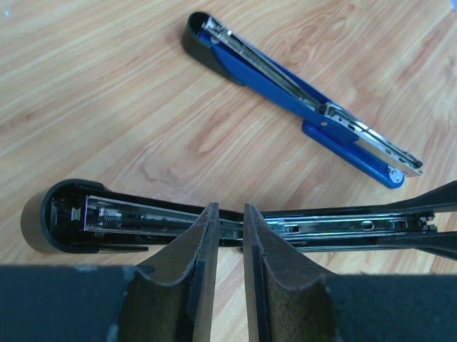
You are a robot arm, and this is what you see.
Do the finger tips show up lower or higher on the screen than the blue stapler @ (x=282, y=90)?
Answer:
lower
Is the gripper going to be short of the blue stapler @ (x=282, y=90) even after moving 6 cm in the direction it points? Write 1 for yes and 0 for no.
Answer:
1
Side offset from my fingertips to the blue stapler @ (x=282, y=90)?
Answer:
right 4.2 cm
